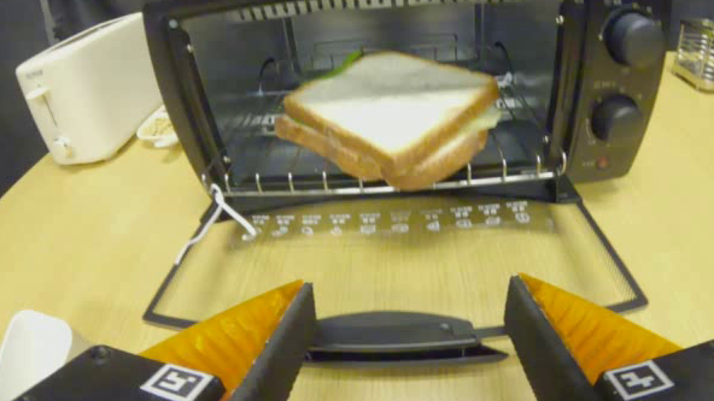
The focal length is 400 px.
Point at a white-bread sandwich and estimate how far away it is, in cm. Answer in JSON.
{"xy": [388, 115], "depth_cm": 22.7}
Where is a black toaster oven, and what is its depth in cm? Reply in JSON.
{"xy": [616, 80], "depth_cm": 22.8}
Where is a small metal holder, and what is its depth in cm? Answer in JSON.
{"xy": [706, 52], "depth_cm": 43.2}
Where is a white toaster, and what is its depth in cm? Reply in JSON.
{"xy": [87, 93], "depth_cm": 32.9}
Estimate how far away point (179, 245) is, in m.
0.264
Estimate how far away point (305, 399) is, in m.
0.155
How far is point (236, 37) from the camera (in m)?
0.286
